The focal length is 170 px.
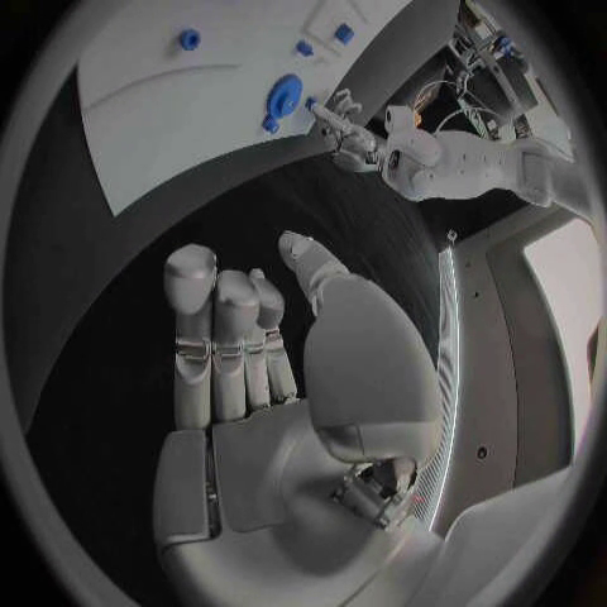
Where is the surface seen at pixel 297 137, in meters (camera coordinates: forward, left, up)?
(0.316, 0.001, 0.300)

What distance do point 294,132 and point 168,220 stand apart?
10.60 inches

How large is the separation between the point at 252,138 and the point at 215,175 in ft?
0.247

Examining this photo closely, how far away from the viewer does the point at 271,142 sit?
26.6cm

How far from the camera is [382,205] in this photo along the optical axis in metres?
1.343

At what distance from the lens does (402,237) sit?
1427 millimetres

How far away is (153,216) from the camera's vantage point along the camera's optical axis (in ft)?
0.573

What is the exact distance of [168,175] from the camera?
147mm

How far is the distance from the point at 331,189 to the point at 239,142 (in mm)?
948

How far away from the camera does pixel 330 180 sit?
1.019 metres

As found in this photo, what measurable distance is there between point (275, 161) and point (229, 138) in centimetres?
18.0

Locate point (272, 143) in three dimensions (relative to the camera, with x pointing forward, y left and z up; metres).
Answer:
(0.273, 0.050, 0.247)

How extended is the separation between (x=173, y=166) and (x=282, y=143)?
236 millimetres

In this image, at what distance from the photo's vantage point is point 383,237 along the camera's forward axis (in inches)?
47.80

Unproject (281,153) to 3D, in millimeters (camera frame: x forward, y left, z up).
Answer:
(330, 39, 272)

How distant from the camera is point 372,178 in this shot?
137.9 cm

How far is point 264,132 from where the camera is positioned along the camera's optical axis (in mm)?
223

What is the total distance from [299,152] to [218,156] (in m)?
0.268
